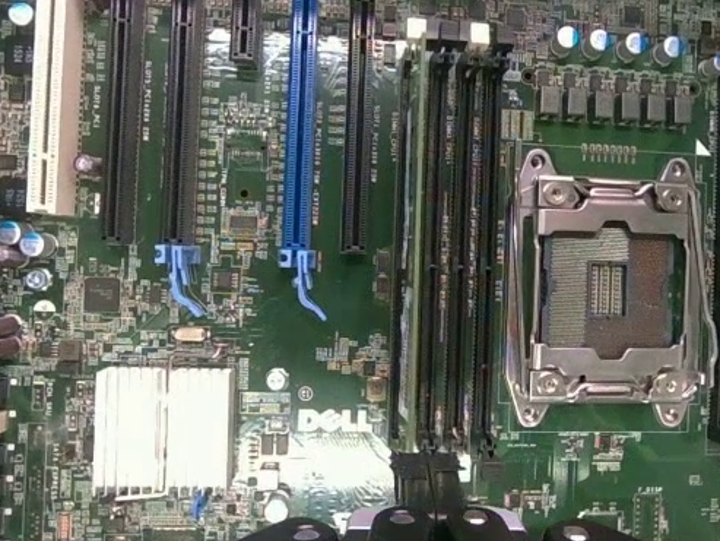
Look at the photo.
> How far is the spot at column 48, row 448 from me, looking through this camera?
0.210 m.
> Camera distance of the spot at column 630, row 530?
0.217 m.
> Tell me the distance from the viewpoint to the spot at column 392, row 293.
0.213 m.
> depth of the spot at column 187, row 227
0.208 m.
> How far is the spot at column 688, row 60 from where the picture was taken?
0.216 m.
